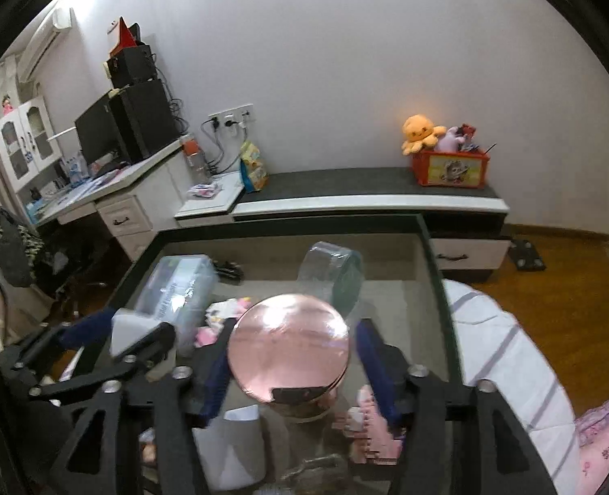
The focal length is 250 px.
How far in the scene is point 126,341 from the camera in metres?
0.136

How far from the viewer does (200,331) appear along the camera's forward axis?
6.80 inches

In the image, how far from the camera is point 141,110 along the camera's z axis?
801mm

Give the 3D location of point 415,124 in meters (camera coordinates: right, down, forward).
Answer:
(0.438, -0.490, 0.836)

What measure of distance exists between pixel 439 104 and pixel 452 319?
1.130 meters

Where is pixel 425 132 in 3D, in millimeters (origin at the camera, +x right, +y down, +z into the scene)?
(476, -456, 826)

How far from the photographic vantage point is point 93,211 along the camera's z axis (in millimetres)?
846

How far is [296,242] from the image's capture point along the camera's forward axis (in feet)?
0.756

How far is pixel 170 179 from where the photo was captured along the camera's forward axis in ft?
3.243

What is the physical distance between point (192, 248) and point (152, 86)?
3.614 ft

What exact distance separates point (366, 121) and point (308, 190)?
41.4 centimetres

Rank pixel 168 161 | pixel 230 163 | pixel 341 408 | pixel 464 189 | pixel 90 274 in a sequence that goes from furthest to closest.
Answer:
pixel 90 274 → pixel 230 163 → pixel 168 161 → pixel 464 189 → pixel 341 408

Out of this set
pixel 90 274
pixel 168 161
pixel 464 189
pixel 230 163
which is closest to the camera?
pixel 464 189

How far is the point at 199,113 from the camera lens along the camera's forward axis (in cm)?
104.5

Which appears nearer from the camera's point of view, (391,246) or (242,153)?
(391,246)

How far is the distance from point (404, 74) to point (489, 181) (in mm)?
702

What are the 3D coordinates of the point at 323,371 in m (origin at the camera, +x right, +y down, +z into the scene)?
(0.007, 0.043, 0.080)

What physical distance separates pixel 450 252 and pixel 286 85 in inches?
39.08

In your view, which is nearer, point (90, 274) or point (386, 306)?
point (386, 306)

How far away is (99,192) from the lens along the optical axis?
785 millimetres

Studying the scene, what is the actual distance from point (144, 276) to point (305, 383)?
0.731 feet

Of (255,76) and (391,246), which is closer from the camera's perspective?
(391,246)

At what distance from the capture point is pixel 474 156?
79.6 centimetres
